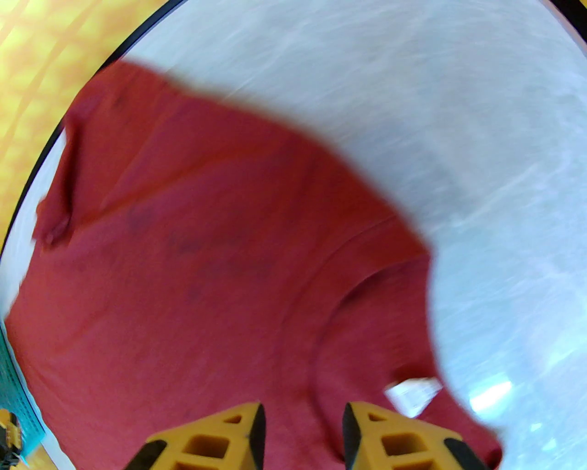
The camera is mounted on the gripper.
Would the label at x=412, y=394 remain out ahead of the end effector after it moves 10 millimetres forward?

yes

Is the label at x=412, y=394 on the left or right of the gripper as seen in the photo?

right

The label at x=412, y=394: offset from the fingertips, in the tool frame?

right 61 millimetres, down 52 millimetres, forward 36 millimetres

